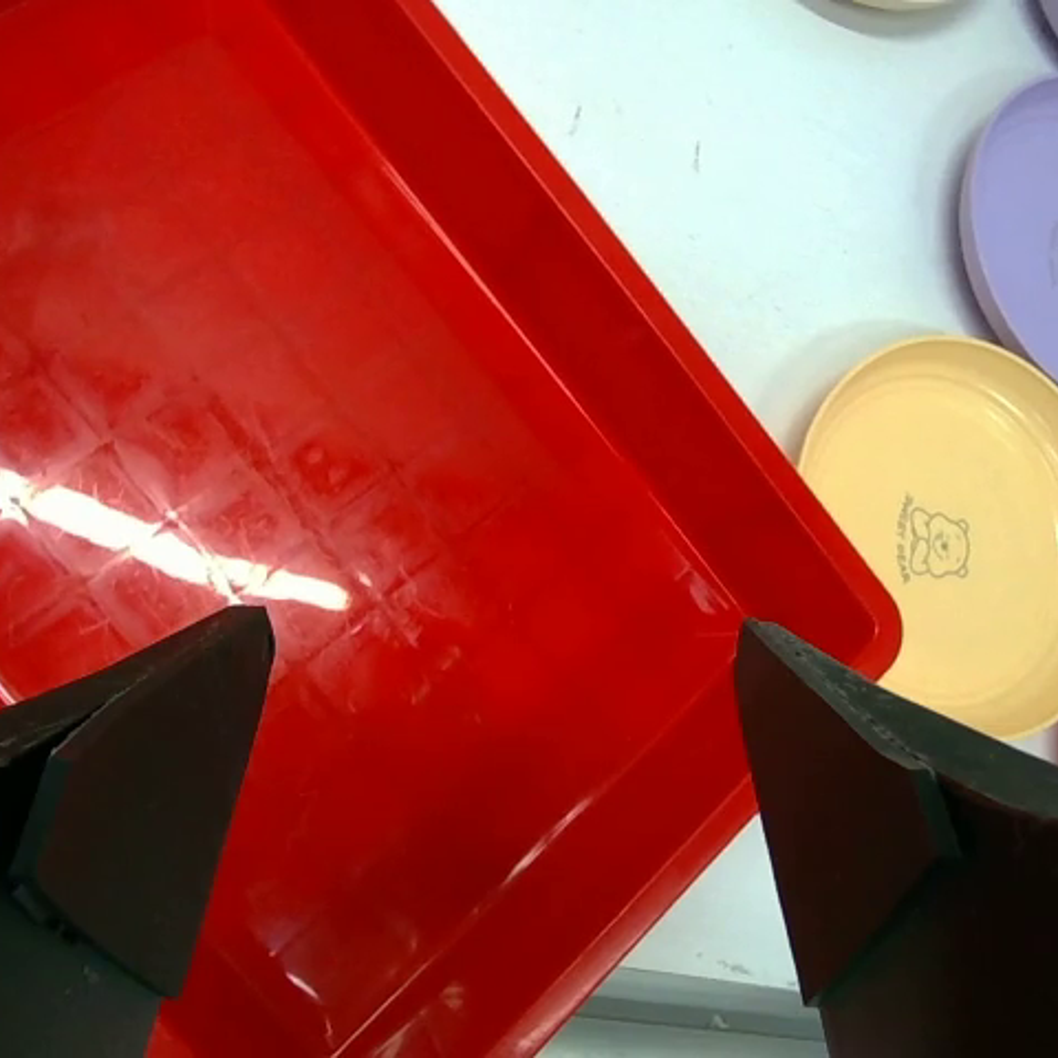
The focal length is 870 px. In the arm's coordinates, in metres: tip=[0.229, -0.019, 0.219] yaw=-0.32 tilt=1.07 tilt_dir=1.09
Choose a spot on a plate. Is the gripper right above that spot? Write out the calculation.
Plate: at (951, 461)
Where the gripper would land: (364, 659)
Gap right in the picture ≈ 0.293 m
Gap up in the picture ≈ 0.107 m
Picture right, in the arm's axes = (cos(yaw), sin(yaw)) = (cos(-0.32), sin(-0.32)) = (0.949, -0.315)
Picture up, in the arm's axes = (-sin(yaw), cos(yaw)) = (0.315, 0.949)
Move = gap right × picture right + gap up × picture up = 0.293 × (0.949, -0.315) + 0.107 × (0.315, 0.949) = (0.312, 0.009) m
Target = tip + move = (0.229, -0.019) + (0.312, 0.009) = (0.541, -0.010) m
Distance to move = √(0.312² + 0.009²) = 0.312 m
Lined up (within 0.02 m)? 0.312 ≥ 0.02, so no
